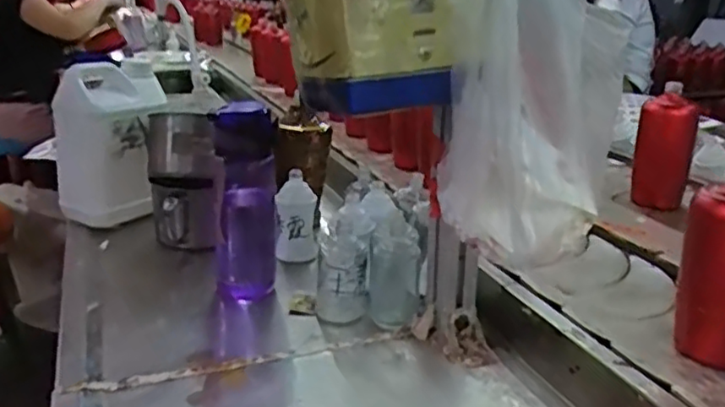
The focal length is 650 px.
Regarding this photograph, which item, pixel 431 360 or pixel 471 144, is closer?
pixel 471 144

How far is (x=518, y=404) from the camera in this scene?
590 millimetres

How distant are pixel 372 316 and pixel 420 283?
71 millimetres

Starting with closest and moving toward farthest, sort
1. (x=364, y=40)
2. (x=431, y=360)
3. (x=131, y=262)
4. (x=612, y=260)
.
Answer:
(x=364, y=40) → (x=431, y=360) → (x=612, y=260) → (x=131, y=262)

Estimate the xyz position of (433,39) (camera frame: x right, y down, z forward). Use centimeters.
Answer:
(5.7, -13.3, 52.2)

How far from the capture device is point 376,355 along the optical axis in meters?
0.68

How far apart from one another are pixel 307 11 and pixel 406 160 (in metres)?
0.65

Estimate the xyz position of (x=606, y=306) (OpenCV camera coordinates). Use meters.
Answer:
(0.267, 0.113, 0.707)

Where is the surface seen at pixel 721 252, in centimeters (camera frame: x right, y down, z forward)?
(31.6, 4.3, 56.7)

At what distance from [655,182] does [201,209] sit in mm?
677

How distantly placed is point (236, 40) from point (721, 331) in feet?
7.07

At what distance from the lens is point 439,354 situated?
67.5cm

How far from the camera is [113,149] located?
878 millimetres

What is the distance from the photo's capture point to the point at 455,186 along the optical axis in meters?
0.55

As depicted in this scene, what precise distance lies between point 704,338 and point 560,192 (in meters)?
0.23

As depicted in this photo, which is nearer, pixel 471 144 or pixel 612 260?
pixel 471 144

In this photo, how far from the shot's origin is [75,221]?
0.94 meters

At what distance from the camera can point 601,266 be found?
802 mm

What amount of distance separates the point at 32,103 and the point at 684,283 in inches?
64.71

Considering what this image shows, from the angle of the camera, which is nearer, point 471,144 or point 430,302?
point 471,144

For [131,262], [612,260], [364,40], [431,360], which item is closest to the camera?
[364,40]

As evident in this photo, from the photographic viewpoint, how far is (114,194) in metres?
0.94

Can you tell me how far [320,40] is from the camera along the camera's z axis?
1.738 ft
